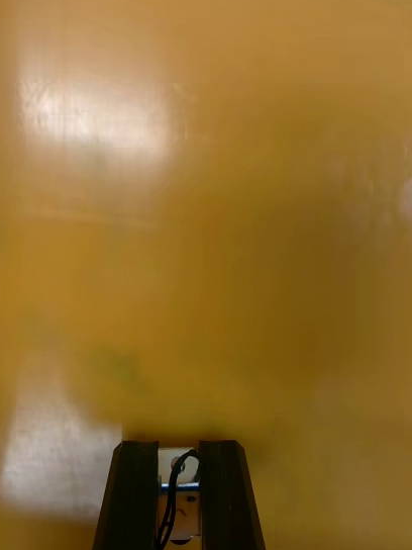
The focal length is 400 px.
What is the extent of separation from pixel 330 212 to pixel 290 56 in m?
0.033

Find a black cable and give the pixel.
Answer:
(166,535)

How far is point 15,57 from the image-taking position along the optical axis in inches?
3.06

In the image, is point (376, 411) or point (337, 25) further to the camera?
point (376, 411)

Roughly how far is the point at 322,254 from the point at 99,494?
0.085 meters

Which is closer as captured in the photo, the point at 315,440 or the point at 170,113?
the point at 170,113

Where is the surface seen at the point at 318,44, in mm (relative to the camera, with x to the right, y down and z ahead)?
(23, -46, 80)

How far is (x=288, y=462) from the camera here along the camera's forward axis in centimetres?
10.4

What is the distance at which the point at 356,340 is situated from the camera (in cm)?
9.6

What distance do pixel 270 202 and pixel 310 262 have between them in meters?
0.017

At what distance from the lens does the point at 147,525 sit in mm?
77

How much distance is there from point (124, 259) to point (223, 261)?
22 millimetres

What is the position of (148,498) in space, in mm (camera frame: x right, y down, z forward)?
(-12, 46, 82)

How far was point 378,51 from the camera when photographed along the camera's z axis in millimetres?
81

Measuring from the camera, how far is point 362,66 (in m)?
0.081

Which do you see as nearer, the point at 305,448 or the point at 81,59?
the point at 81,59

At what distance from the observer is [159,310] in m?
0.093

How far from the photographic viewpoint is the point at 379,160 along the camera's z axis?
8.6 cm
